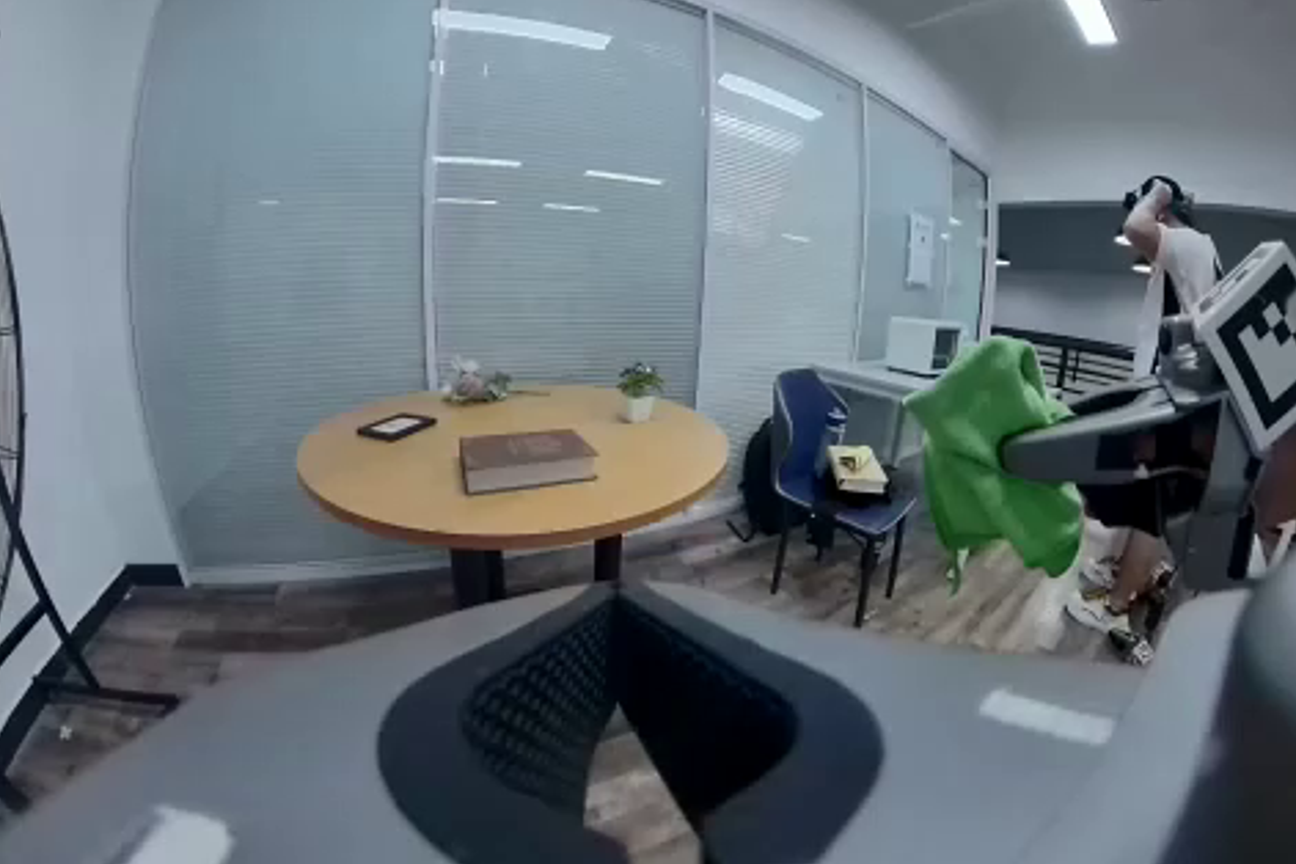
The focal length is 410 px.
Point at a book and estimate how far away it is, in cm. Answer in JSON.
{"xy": [529, 460], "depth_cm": 65.9}
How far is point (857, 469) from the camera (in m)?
1.231
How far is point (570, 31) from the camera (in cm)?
129.4
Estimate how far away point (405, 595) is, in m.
1.330
